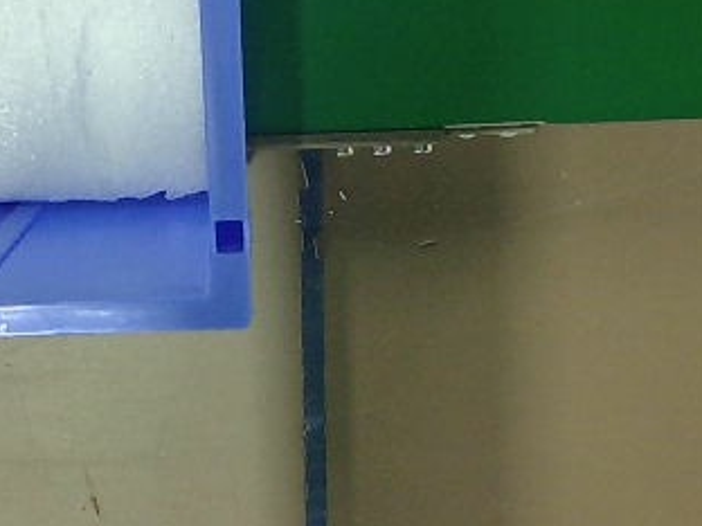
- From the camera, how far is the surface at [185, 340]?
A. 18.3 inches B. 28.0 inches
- A
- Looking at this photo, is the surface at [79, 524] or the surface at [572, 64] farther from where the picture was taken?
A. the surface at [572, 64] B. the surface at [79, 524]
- B
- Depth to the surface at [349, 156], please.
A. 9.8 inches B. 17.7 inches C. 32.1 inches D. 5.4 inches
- B
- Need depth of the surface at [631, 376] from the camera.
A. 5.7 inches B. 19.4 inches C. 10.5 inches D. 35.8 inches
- B
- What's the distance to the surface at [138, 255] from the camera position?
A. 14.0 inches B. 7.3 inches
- A
